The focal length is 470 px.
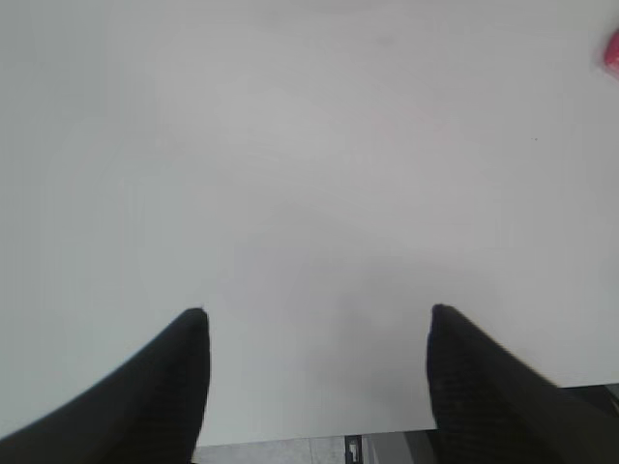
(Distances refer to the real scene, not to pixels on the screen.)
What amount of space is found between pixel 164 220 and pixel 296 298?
0.11m

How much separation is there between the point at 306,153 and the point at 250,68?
72mm

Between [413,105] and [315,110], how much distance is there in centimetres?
6.9

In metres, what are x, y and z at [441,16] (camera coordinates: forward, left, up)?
(0.330, -0.091, 0.137)

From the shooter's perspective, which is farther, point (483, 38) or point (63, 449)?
point (483, 38)

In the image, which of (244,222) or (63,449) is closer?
(63,449)

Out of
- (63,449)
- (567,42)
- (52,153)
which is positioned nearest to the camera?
(63,449)

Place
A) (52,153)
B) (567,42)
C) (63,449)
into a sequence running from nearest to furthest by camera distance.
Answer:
1. (63,449)
2. (567,42)
3. (52,153)

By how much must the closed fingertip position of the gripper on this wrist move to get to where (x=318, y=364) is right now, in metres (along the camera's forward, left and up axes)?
(0.240, -0.004, -0.081)

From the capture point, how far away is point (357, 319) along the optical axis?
14.00 inches

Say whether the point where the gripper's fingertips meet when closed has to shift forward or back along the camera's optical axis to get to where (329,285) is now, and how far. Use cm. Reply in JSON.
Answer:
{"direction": "forward", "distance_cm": 23.3}

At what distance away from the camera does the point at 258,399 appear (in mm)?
366

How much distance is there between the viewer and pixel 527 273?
346mm

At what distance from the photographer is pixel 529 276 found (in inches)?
13.62

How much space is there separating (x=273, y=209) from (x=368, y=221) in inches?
2.76

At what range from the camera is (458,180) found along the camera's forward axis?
0.34 meters

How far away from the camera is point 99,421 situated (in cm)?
7.2

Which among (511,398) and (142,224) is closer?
(511,398)

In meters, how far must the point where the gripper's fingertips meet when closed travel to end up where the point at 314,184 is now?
0.23

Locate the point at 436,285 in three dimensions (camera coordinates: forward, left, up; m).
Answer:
(0.350, -0.093, -0.051)

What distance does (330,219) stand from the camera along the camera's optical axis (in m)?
0.35

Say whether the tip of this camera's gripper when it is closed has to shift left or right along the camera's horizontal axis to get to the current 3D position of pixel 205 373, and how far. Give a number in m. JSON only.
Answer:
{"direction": "left", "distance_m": 0.027}

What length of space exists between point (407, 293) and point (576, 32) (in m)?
0.21

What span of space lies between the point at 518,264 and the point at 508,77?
0.13 metres

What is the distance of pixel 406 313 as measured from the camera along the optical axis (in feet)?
1.16

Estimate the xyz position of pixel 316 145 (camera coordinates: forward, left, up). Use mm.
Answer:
(343, -5, 51)

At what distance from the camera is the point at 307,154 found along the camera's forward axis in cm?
34.4
